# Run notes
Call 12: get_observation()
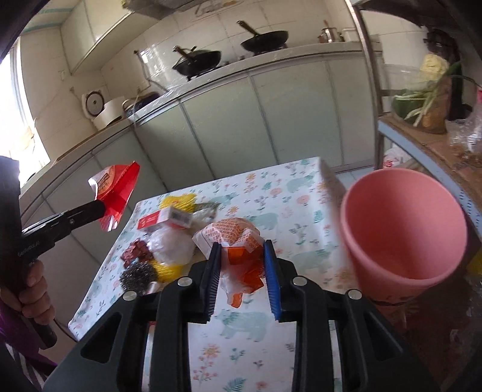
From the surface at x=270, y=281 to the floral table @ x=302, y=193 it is 254 mm.
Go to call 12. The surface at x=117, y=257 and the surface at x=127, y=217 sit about 591 mm from each other.
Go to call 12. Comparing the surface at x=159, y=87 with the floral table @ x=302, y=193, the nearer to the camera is the floral table @ x=302, y=193.
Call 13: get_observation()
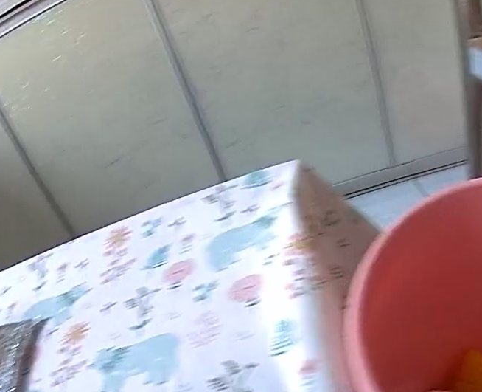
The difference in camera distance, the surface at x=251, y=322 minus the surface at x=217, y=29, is -626 mm.
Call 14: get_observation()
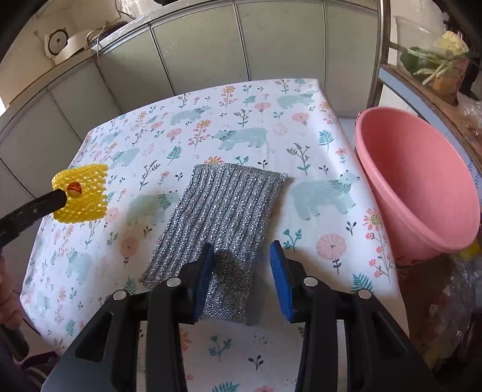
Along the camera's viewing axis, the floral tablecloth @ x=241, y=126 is 224 mm out.
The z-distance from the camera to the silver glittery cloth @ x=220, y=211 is 152 mm.
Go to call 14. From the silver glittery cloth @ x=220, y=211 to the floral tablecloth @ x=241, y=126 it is 124 mm.
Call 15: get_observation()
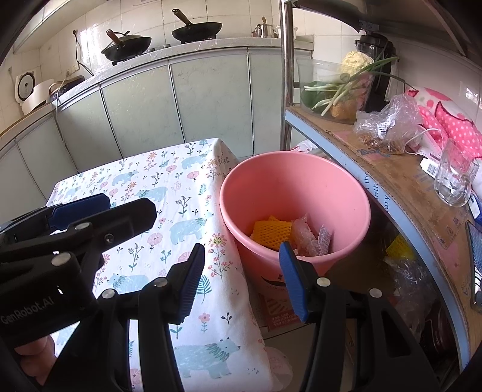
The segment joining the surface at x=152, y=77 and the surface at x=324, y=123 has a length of 819 mm.
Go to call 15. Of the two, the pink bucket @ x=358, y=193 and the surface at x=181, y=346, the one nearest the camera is the surface at x=181, y=346.
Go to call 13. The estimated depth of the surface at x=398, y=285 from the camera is 251 mm.
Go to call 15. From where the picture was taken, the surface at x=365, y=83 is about 307 mm away.
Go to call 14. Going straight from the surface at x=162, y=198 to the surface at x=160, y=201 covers 4 mm.
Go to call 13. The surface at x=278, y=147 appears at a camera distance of 1027 mm.
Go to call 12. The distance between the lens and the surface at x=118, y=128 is 846 mm.
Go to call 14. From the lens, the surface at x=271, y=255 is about 114 mm away.
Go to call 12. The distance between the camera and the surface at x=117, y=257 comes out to 354 mm.
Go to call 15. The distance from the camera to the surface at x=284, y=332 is 317 mm.
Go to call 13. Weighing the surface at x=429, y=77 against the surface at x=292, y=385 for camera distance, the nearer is the surface at x=292, y=385.
